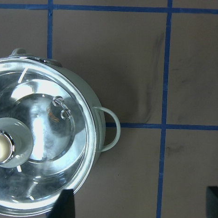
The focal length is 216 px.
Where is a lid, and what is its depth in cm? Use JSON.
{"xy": [61, 159], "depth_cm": 37.8}
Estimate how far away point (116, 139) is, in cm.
33.5
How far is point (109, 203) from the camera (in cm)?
47.0
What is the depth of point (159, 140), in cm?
45.8
